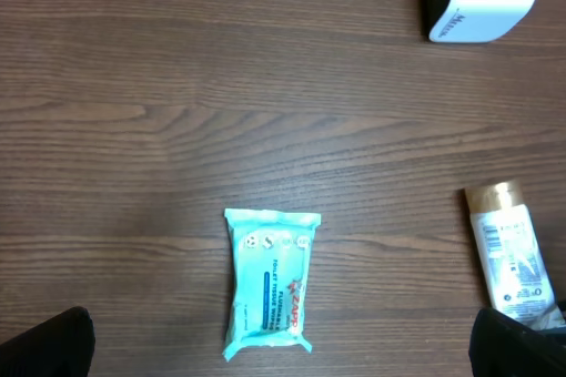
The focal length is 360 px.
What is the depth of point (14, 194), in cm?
31.5
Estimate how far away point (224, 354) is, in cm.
31.3
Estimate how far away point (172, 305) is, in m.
0.326
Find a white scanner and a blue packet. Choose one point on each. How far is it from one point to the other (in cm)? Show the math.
White scanner: pixel (472, 21), depth ≈ 35.7 cm
Blue packet: pixel (270, 233), depth ≈ 32.0 cm
Gap in the image plane ≈ 28.9 cm
Depth gap = 35.7 - 32.0 = 3.7 cm
Distance = √(gap in the image plane² + depth gap²) = √(28.9² + 3.7²) = 29.1 cm
